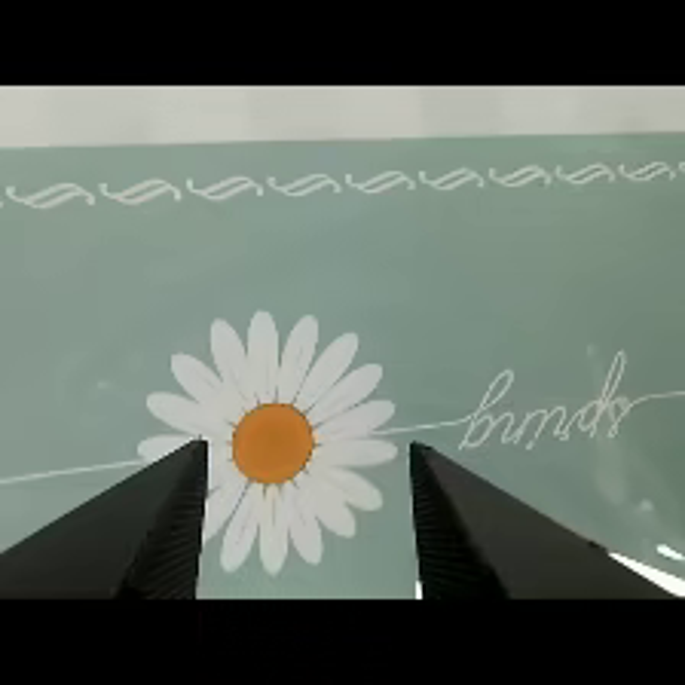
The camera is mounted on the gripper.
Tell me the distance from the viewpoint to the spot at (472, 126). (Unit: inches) roughly 13.1 in
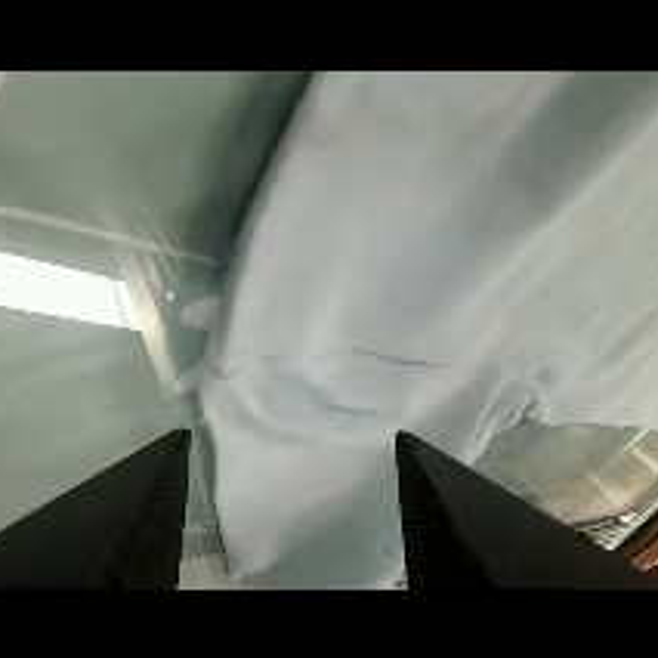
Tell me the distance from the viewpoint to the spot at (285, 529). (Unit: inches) roughly 13.2 in
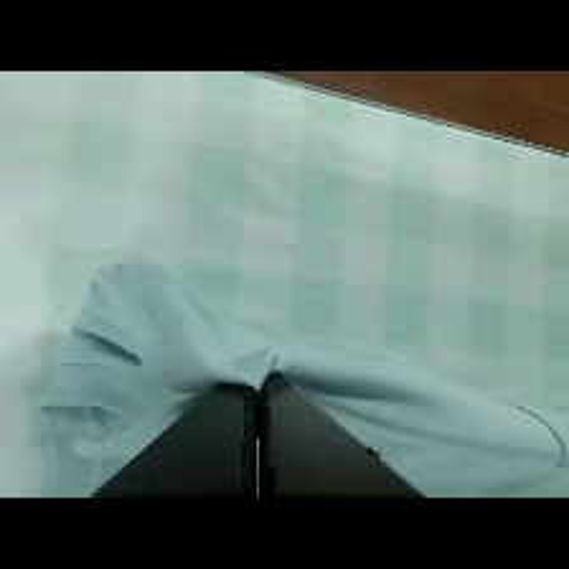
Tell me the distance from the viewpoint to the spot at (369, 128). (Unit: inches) roughly 16.7 in
